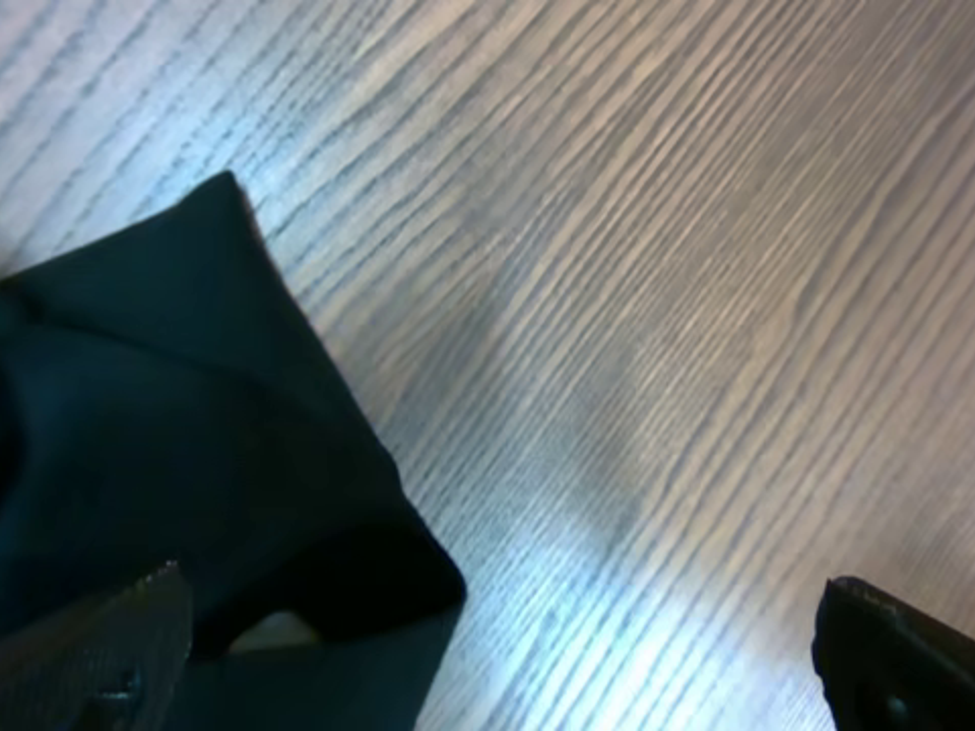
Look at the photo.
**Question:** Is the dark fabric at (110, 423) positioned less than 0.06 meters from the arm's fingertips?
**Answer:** nope

